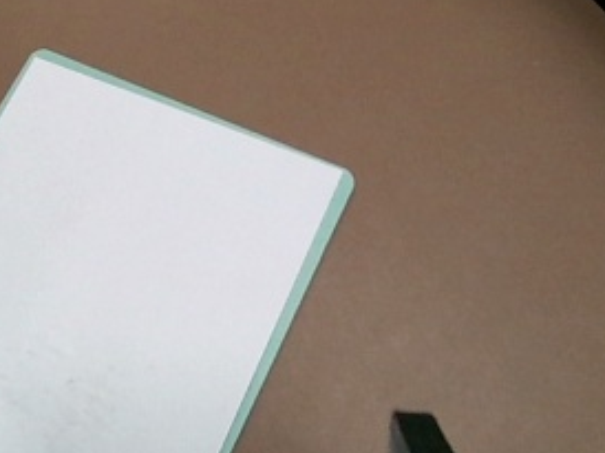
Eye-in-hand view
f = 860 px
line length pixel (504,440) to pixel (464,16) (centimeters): 24
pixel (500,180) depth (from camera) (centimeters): 48
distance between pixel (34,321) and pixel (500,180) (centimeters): 27
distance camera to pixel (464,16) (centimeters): 51
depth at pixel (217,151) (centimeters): 50
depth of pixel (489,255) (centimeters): 47
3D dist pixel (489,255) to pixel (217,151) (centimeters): 16
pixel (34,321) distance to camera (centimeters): 47
